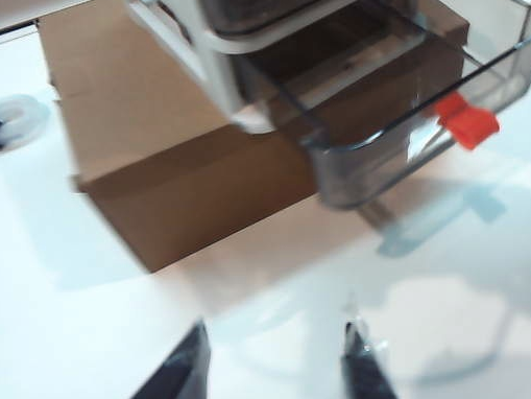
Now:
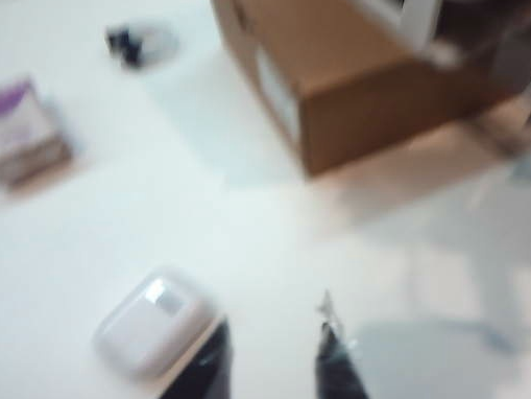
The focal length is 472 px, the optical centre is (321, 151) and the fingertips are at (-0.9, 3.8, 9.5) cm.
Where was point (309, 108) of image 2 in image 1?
[100, 200]
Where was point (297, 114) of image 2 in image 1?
[96, 207]
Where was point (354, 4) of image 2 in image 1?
[178, 62]
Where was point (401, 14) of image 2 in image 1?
[204, 73]
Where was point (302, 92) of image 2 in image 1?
[84, 185]
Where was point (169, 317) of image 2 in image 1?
out of view
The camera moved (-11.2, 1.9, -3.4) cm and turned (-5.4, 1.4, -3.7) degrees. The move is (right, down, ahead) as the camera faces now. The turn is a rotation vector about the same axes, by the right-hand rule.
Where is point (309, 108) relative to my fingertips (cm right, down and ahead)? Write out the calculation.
Same point in image 1: (100, 200)
Lens distortion: small
With the camera's turn undone = (100, 200) rotated by (5.4, -1.4, 3.7) degrees = (85, 141)
Disparity in x = 85 - 309 = -224 px
Pixels from centre = 85 - 321 = -236 px
Depth = (focal length * move right - pixels from centre * move ahead) / disparity = (472 * (-11.2) - (-236) * (-3.4)) / (-224) = (-5286.4 - 802.4) / (-224) = -6088.8 / (-224) = 27.2 cm
Right of the camera = (x - centre x) * depth / focal length = (309 - 321) * 27.2 / 472 = -0.7 cm
Down from the camera = (y - centre y) * depth / focal length = (108 - 151) * 27.2 / 472 = -2.5 cm
From the fingertips = (right, down, depth) - fingertips = (-0.7, -2.5, 27.2) - (-0.9, 3.8, 9.5) = (0.2, -6.3, 17.7) cm
Is that point where the fingertips would close? no
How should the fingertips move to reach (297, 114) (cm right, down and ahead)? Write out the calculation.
Same point in image 1: (96, 207)
Lens distortion: small
With the camera's turn undone = (96, 207) rotated by (5.4, -1.4, 3.7) degrees = (81, 148)
Disparity in x = 81 - 297 = -216 px
Pixels from centre = 81 - 321 = -240 px
Depth = (focal length * move right - pixels from centre * move ahead) / disparity = (472 * (-11.2) - (-240) * (-3.4)) / (-216) = (-5286.4 - 816) / (-216) = -6102.4 / (-216) = 28.3 cm
Right of the camera = (x - centre x) * depth / focal length = (297 - 321) * 28.3 / 472 = -1.4 cm
Down from the camera = (y - centre y) * depth / focal length = (114 - 151) * 28.3 / 472 = -2.2 cm
From the fingertips = (right, down, depth) - fingertips = (-1.4, -2.2, 28.3) - (-0.9, 3.8, 9.5) = (-0.5, -6.0, 18.8) cm
Is that point where the fingertips would close? no
